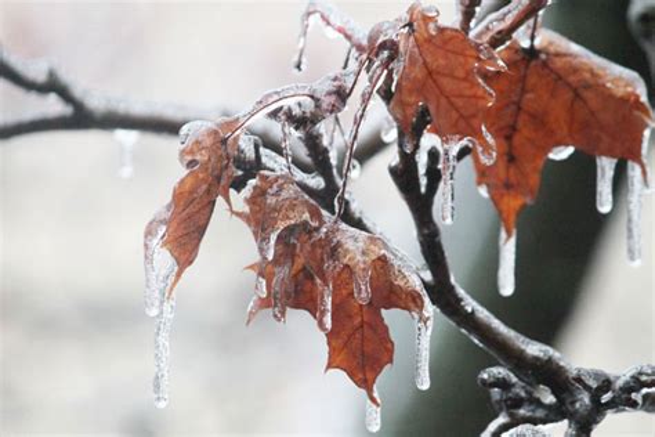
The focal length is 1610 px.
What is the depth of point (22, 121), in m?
0.65
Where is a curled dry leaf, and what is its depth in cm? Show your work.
Position in the image: (330, 278)
Edges: (253, 187), (391, 358)
Span in pixels = √((391 − 253)² + (358 − 187)²) = 220 px
Real span ≈ 6.2 cm
Depth = focal length × real span ÷ span in pixels = 1610 × 6.2 ÷ 220 = 45.4 cm
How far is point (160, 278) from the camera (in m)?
0.48
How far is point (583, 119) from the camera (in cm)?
52.6
